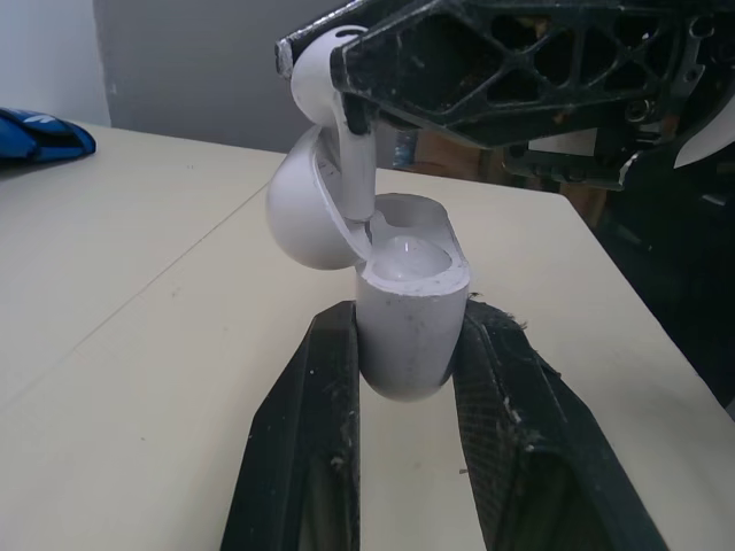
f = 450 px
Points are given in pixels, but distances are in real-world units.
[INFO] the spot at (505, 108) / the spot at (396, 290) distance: 0.033 m
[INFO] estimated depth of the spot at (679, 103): 0.091 m
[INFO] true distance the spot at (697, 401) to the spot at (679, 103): 0.258 m
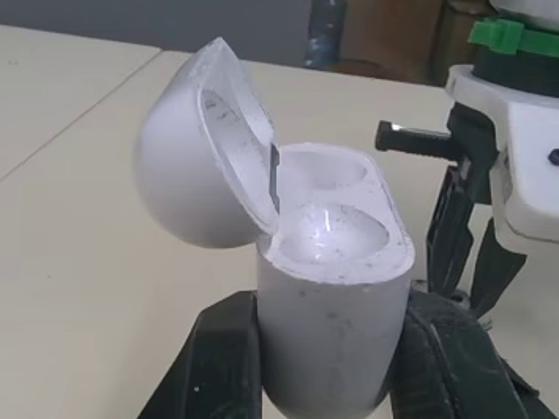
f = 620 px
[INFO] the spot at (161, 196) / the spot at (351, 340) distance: 0.029 m
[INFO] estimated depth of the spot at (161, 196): 0.074 m
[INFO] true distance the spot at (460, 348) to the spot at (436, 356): 0.003 m
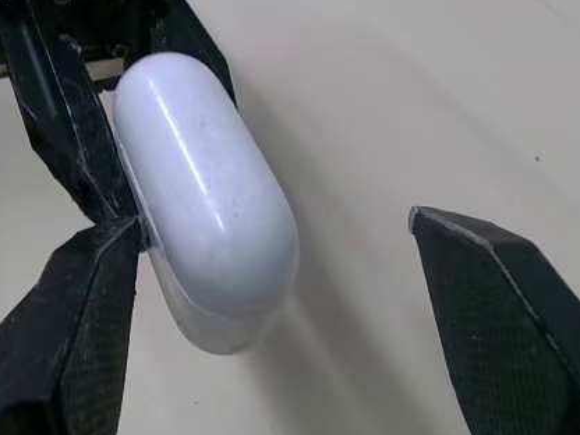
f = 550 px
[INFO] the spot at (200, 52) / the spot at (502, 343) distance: 0.094 m
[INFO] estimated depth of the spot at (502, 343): 0.076 m
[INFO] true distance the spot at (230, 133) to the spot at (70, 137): 0.034 m
